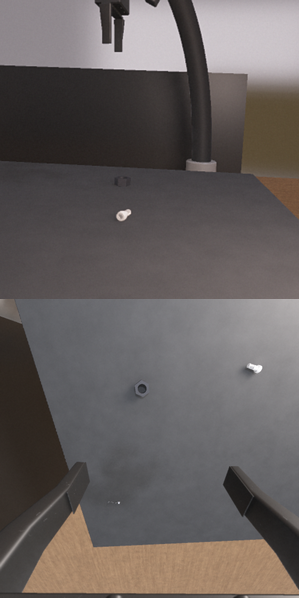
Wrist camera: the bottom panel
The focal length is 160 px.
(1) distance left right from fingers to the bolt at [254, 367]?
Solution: Right by 236 millimeters.
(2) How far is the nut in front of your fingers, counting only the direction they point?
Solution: About 287 millimeters.
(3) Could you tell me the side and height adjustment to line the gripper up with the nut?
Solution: Left by 30 millimeters, then up by 13 millimeters.
